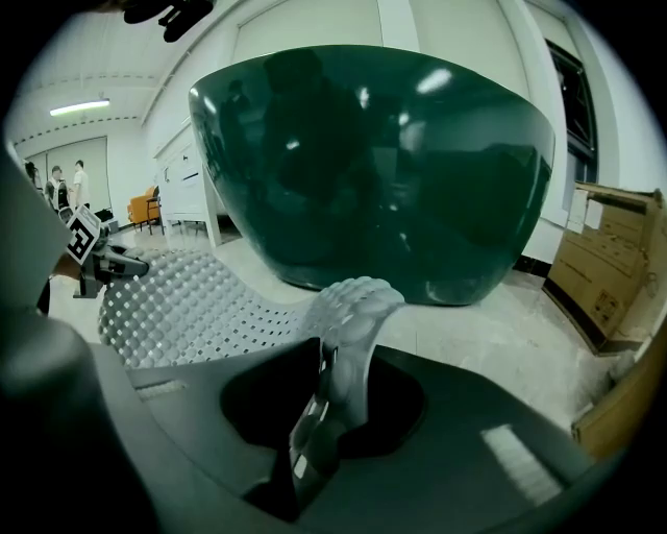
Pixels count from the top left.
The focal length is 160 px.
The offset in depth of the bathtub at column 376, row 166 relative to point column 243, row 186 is -3.1 inches.
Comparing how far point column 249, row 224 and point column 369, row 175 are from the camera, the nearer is point column 369, row 175.
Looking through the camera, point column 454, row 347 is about 10.4 inches away.
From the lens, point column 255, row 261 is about 25.0 inches away.
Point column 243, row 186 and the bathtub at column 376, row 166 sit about 10.5 inches from each other.
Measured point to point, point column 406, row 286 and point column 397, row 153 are 11.2 inches apart.
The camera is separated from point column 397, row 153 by 7.5 inches.
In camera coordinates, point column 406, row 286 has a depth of 14.1 inches.
